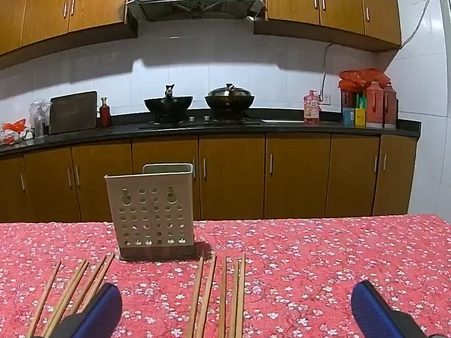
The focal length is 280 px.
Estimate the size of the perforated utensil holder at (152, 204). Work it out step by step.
Real span ≈ 15.7 cm
Edge pixels: (148, 164), (151, 260)
Span in the image = √((151 - 148)² + (260 - 164)²) = 96 px
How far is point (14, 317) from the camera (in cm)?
25.9
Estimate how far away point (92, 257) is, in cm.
43.0
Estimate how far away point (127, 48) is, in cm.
171.6
